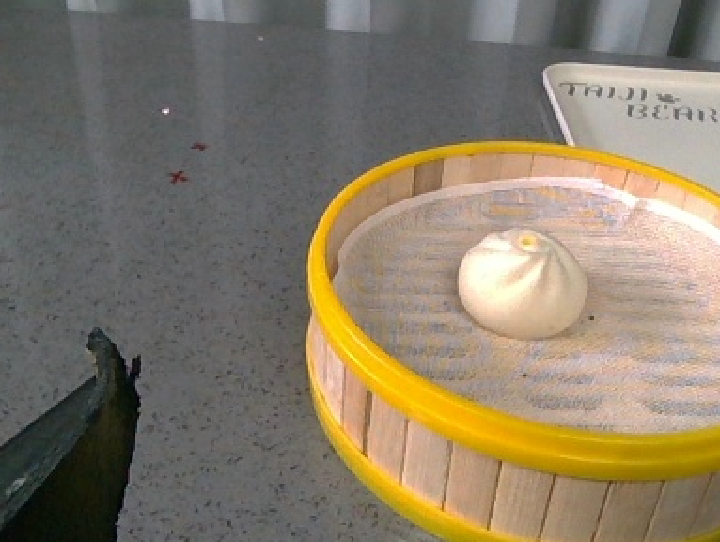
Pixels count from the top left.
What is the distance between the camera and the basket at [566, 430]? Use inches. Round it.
around 9 inches
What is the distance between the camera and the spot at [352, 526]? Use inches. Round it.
around 11 inches
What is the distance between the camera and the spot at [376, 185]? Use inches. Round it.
around 15 inches
